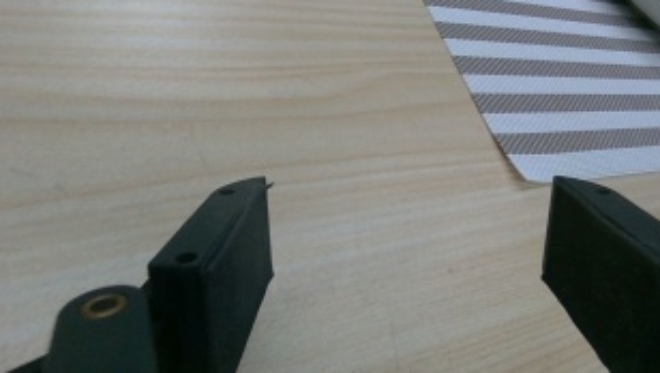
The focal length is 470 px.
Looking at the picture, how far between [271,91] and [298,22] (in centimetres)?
4.2

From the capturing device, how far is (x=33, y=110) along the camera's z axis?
0.462 feet

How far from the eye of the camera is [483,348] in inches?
5.52

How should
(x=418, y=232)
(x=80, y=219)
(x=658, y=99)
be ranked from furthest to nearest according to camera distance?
1. (x=658, y=99)
2. (x=418, y=232)
3. (x=80, y=219)

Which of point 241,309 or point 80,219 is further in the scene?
point 80,219

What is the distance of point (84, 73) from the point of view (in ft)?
0.50

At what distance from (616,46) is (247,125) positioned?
0.24m

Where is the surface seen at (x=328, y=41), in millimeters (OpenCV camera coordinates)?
(0, -60, 192)

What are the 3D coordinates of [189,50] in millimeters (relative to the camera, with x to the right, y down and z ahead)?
(-49, -48, 169)

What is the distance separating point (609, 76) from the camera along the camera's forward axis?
245 millimetres

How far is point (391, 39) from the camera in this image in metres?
0.20

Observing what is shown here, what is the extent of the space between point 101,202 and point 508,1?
231 mm

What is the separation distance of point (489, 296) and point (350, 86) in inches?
3.69

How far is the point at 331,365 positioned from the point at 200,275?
7.0 cm

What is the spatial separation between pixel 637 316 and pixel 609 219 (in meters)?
0.02

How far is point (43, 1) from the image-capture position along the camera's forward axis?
0.16 m

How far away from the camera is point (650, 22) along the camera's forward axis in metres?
0.29

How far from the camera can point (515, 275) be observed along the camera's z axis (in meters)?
0.16

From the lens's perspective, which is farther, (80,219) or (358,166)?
(358,166)

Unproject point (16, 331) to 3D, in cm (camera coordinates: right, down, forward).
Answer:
(-7.1, 3.3, 11.2)

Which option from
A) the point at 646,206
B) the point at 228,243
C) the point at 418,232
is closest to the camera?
the point at 228,243

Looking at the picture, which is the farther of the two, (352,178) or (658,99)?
(658,99)

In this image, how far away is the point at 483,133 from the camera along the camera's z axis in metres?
0.19
